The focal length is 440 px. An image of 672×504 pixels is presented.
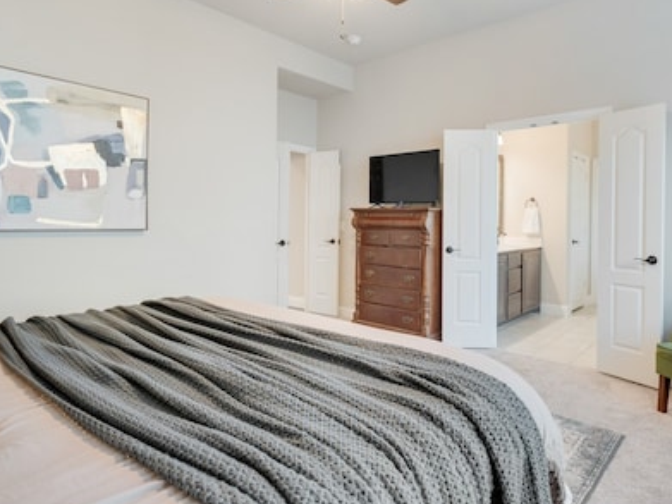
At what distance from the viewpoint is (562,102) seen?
3.45 meters

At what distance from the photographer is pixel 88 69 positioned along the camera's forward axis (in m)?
3.09

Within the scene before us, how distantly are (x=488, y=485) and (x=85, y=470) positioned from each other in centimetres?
87

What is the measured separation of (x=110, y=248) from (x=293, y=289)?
3.01 meters

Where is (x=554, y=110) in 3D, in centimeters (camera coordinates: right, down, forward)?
(186, -120, 351)

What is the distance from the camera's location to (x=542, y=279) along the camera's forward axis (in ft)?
17.8

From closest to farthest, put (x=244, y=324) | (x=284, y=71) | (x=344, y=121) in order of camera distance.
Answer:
(x=244, y=324) < (x=284, y=71) < (x=344, y=121)

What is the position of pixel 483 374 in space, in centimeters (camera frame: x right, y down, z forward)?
(46, 37, 134)

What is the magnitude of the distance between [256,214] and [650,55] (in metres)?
3.45

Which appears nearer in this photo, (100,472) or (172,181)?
(100,472)

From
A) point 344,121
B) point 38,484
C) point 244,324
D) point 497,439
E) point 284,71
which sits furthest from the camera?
point 344,121

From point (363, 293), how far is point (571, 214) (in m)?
2.83

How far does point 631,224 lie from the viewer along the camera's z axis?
9.89ft

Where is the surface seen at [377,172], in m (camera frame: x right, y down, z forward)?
(0.47, -0.88, 4.75)

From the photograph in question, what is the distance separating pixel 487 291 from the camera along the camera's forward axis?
402 cm

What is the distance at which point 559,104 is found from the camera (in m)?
3.47

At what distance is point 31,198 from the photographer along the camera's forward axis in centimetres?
290

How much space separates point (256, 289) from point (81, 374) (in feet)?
8.99

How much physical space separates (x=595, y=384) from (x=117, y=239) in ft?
11.8

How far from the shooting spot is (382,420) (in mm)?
1050

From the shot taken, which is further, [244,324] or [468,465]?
[244,324]

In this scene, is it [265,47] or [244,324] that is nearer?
[244,324]

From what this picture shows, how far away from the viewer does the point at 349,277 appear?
17.4ft
